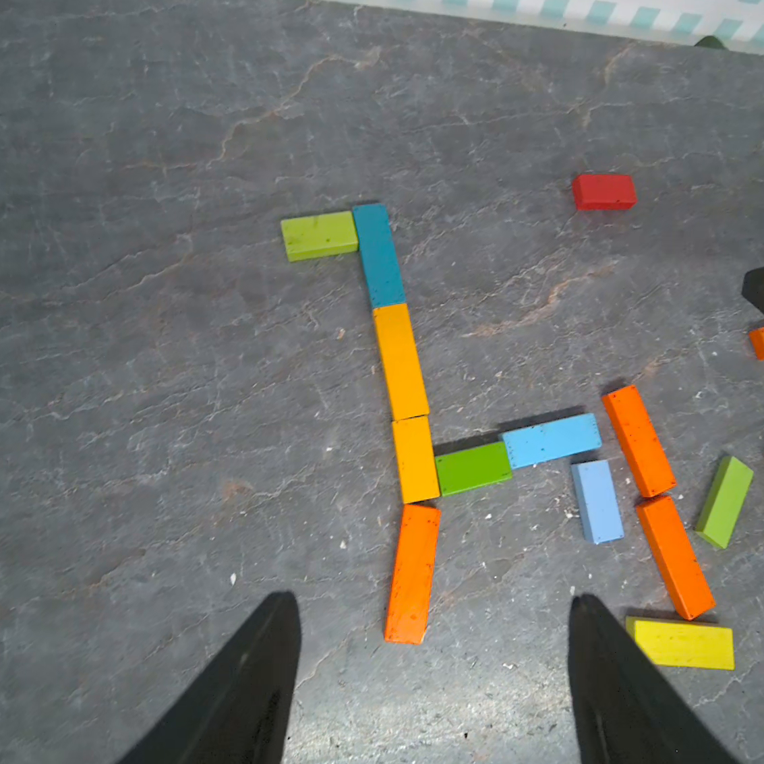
The gripper's remaining advance to be level with the teal block @ (x=378, y=257) is 323 mm.
To line the gripper up with the lime block @ (x=317, y=237), it should move 94 mm left and 6 mm up.
The approach-axis offset between the TCP and the lime block @ (x=317, y=237) is 324 mm.
To bring the tool in line with the teal block @ (x=378, y=257), nudge it left.
